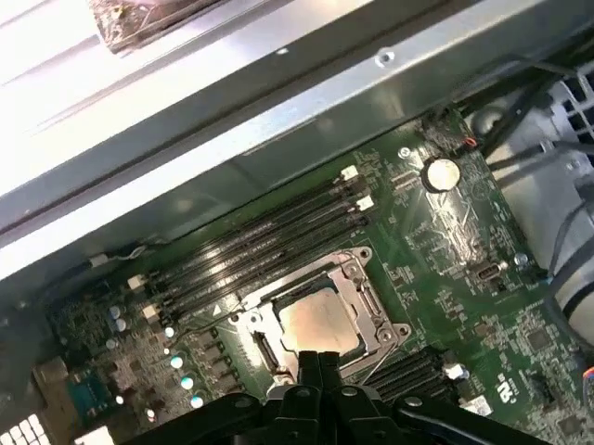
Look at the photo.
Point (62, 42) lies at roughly 0.270 m from the camera.
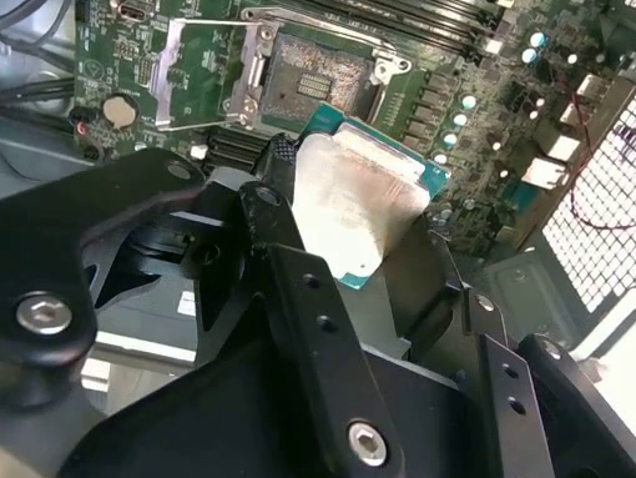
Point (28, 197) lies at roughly 0.076 m from the camera.
